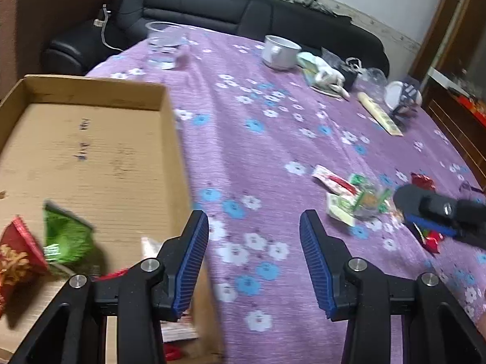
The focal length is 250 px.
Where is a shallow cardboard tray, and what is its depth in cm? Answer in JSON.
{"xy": [101, 143], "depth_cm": 23.5}
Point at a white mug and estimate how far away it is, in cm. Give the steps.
Pixel: (280, 49)
Opposite edges: (262, 49), (297, 58)
Size in pixels = sqrt((297 - 262)^2 + (58 - 49)^2) = 36 px
Real size: about 8.4 cm
Depth = focal length * real size / size in pixels = 250 * 8.4 / 36 = 58.3 cm
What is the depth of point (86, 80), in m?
0.255
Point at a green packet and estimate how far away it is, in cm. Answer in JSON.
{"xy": [66, 238], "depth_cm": 12.3}
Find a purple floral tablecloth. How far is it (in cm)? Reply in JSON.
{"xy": [266, 135], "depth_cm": 34.9}
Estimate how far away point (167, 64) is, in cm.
42.3
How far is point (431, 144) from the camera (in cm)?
52.2
